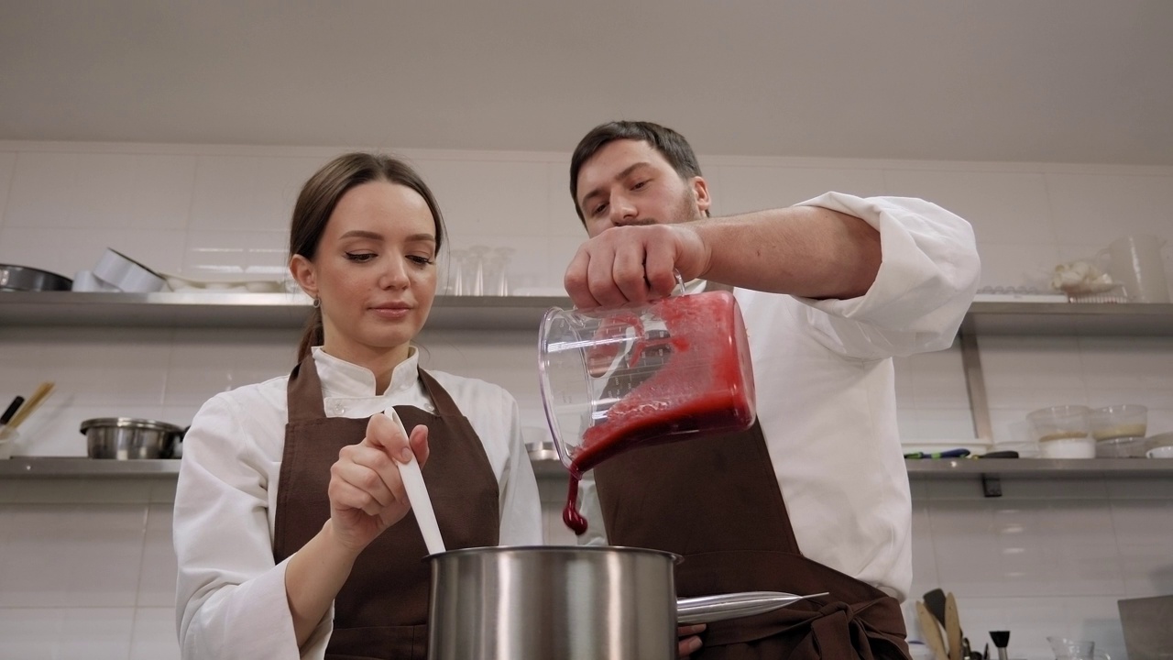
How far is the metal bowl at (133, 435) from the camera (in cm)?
243.6
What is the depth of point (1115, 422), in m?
2.68
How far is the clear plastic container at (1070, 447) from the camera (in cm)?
261.1
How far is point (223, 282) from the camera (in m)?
2.62
